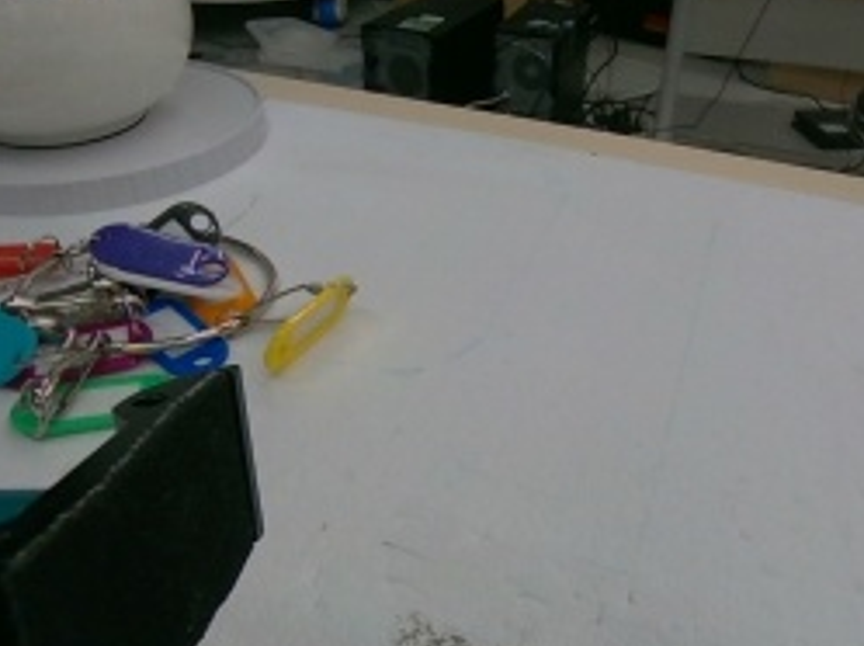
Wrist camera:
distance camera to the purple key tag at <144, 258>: 26.7 centimeters
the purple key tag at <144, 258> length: 4.8 centimeters
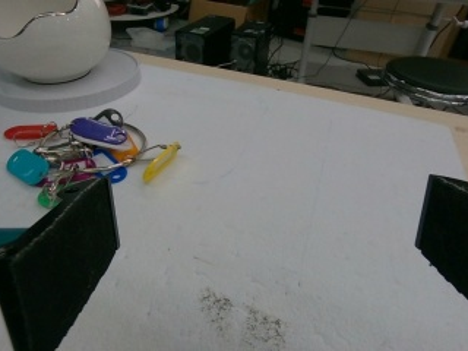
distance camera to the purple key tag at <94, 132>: 26.9 centimeters
